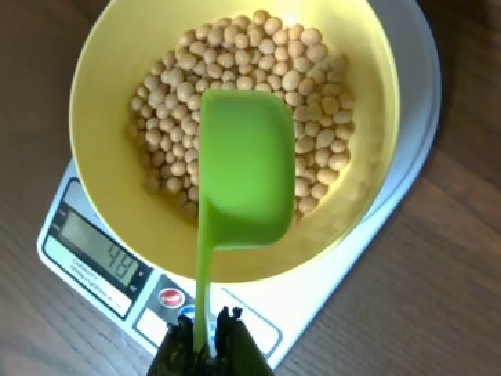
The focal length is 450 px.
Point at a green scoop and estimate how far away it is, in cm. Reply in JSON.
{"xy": [243, 166], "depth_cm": 10.6}
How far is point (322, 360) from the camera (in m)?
0.230
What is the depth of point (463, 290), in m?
0.205
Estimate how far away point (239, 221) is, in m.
0.107
